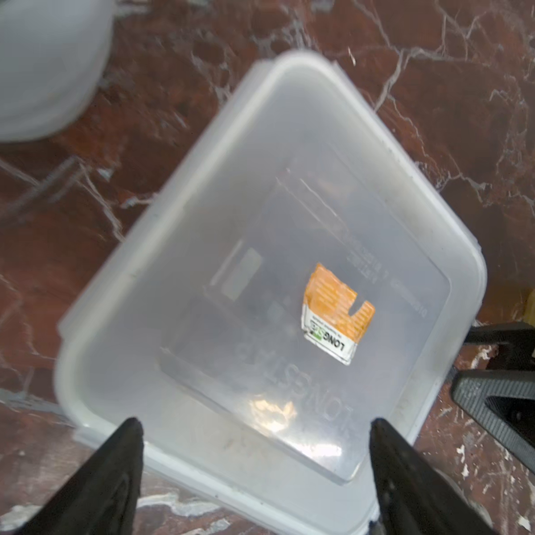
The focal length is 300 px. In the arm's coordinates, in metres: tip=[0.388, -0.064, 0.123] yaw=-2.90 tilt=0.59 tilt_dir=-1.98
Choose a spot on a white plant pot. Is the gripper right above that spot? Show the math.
White plant pot: pixel (10, 90)
Spot straight below the gripper: (195, 346)
Offset right in the picture ≈ -0.071 m
Offset up in the picture ≈ 0.100 m
Picture right, in the arm's axes = (cos(yaw), sin(yaw)) = (cos(-2.90), sin(-2.90)) = (-0.971, -0.239)
Picture up, in the arm's axes = (-sin(yaw), cos(yaw)) = (0.239, -0.971)
Move = offset right × picture right + offset up × picture up = -0.071 × (-0.971, -0.239) + 0.100 × (0.239, -0.971) = (0.093, -0.080) m
Goal = tip + move = (0.388, -0.064) + (0.093, -0.080) = (0.481, -0.144) m
Distance to move = √(0.093² + (-0.080)²) = 0.123 m
Lined up (within 0.02 m)? 0.123 ≥ 0.02, so no
